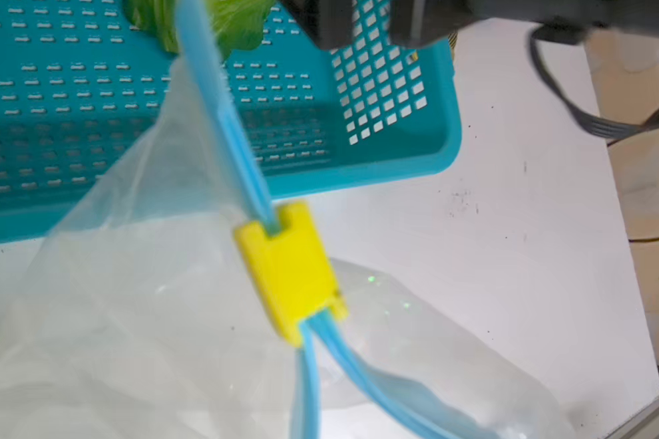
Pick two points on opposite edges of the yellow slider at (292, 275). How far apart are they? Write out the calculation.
Actual span: about 1.5 cm
Opposite edges: (258, 290), (328, 260)
Span in pixels = sqrt((328 - 258)^2 + (290 - 260)^2) = 76 px
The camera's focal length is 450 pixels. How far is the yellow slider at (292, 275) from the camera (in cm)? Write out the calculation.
Distance from the camera = focal length * actual span / span in pixels = 450 * 1.5 / 76 = 8.9 cm
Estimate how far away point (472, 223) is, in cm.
46.3
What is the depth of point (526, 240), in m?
0.50
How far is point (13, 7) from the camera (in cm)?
29.3
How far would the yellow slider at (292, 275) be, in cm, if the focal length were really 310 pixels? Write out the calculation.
Distance from the camera = focal length * actual span / span in pixels = 310 * 1.5 / 76 = 6.1 cm
